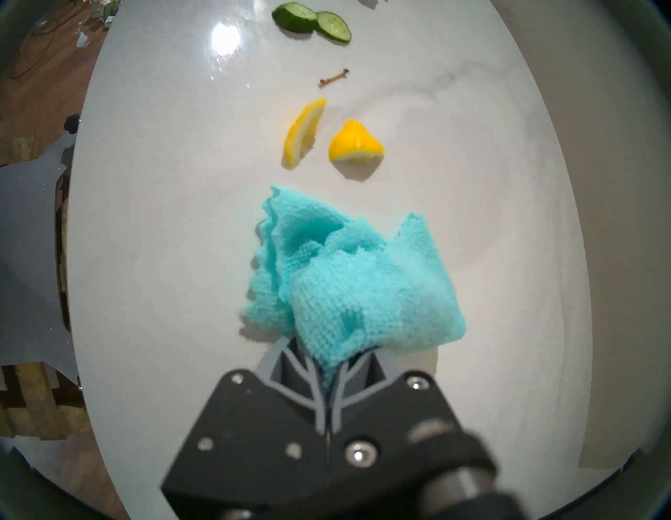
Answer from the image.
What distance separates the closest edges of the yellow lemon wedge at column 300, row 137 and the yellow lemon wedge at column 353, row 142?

approximately 0.010 m

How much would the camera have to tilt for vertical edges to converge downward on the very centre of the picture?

approximately 33°

